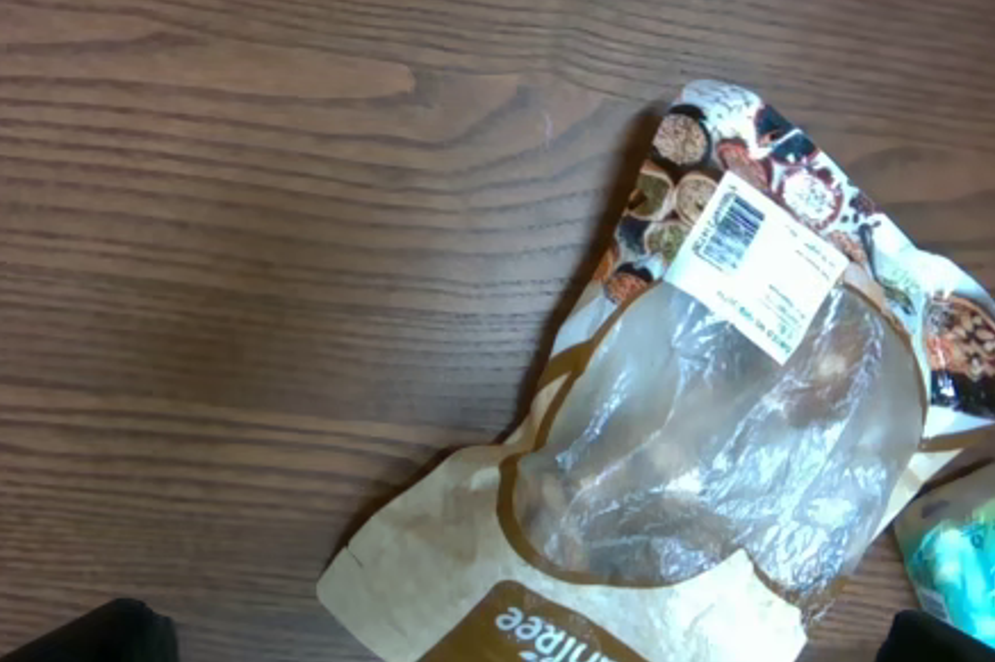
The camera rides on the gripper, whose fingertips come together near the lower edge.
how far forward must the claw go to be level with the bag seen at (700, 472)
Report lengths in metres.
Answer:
0.115
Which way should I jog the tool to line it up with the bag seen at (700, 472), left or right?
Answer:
right
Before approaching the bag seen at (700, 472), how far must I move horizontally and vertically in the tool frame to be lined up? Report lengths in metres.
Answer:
0.054 to the right / 0.048 down
